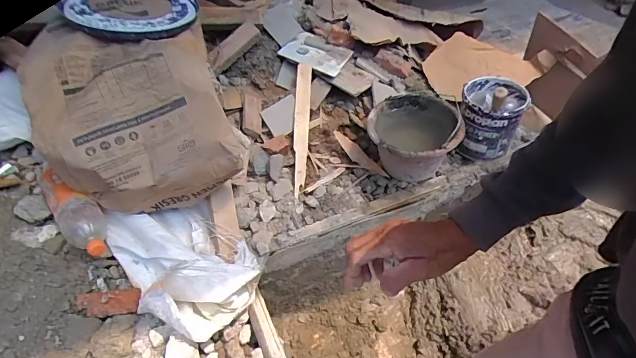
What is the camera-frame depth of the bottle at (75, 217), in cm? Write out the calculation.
Edges: (48, 166), (97, 257)
True size across the view ≈ 21.6 cm
Size in the image = √((97 - 48)² + (257 - 166)²) = 103 px
Focal length ≈ 390 px
Depth = focal length · true size / size in the image = 390 · 21.6 / 103 = 81.8 cm
